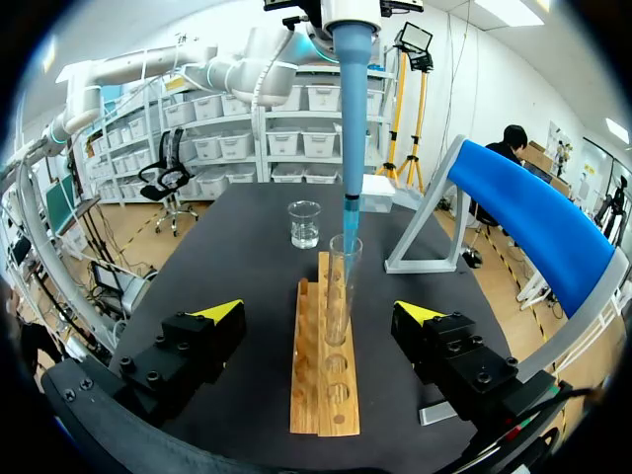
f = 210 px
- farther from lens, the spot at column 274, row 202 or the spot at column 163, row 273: the spot at column 274, row 202
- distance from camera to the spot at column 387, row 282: 36.3 cm
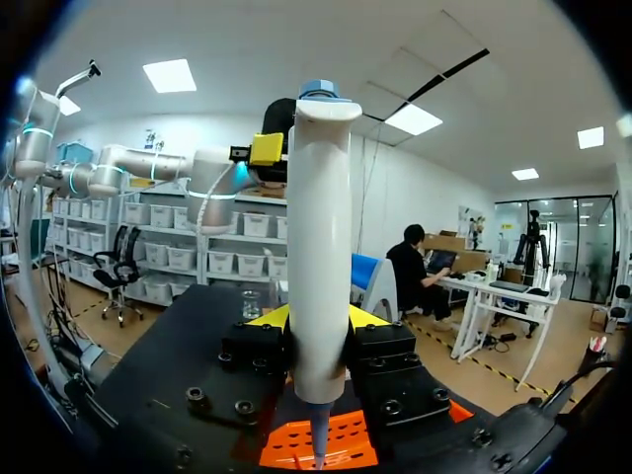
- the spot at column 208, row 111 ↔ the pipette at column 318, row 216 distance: 323.3 cm
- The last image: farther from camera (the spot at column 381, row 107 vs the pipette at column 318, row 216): the spot at column 381, row 107
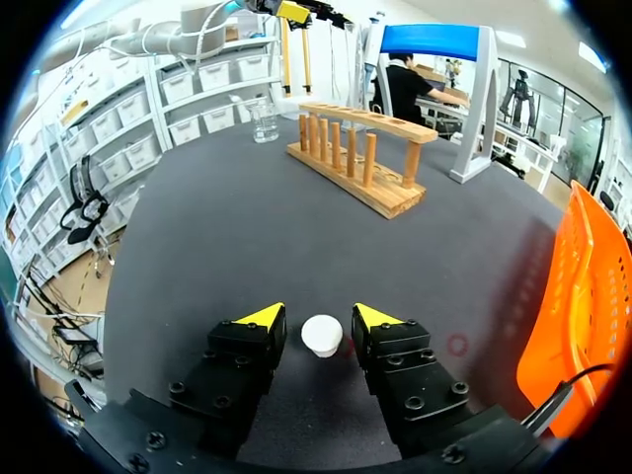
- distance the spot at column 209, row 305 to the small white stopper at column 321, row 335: 9.7 cm
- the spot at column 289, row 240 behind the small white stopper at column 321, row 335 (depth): 9.2 cm
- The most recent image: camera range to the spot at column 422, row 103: 150.0 cm
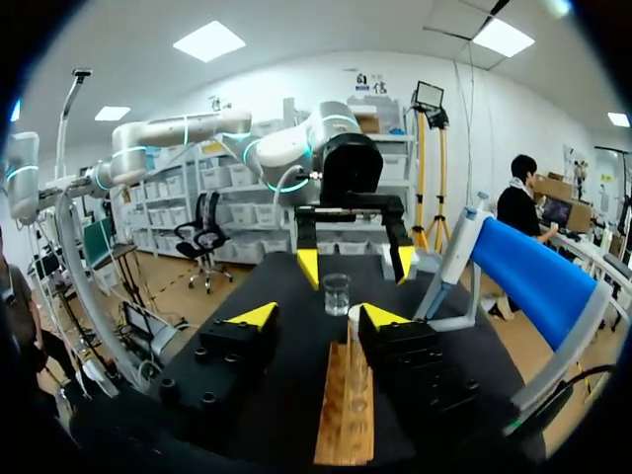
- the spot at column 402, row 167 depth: 170.1 cm
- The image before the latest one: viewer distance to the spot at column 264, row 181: 28.0 cm
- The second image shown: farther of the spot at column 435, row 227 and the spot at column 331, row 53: the spot at column 435, row 227
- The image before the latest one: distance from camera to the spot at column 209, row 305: 13.9 cm
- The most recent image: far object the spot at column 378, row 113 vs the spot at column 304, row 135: the spot at column 378, row 113
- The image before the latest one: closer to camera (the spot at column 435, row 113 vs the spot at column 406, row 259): the spot at column 406, row 259
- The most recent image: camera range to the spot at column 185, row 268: 228.9 cm
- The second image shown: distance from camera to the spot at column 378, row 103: 208.8 cm
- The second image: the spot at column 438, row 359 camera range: 142.5 cm
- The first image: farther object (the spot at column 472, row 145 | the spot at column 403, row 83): the spot at column 403, row 83
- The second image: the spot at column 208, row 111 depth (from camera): 230.6 cm
